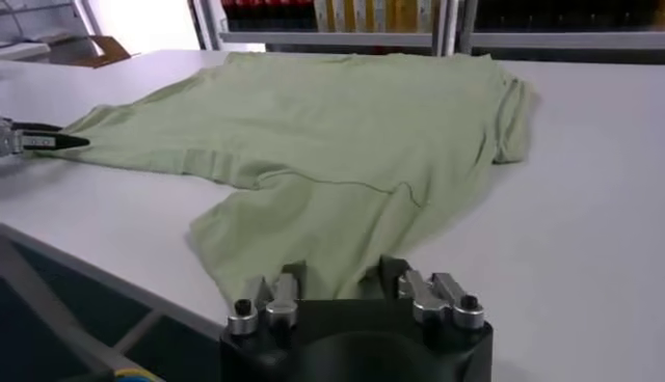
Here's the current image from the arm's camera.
From the viewpoint of this photo, the surface at [494, 293] is 0.210 m away.
The camera is separated from the surface at [167, 262] by 0.256 m.
The distance between the lens and the surface at [73, 194] is 0.337 m.
The straight-line distance between the surface at [75, 233] and the surface at [167, 262] is 0.105 m.
Out of the surface at [75, 233] and the surface at [509, 311], closest to the camera is the surface at [509, 311].
A straight line from the surface at [500, 275] to the surface at [73, 194] would be 0.386 m long.
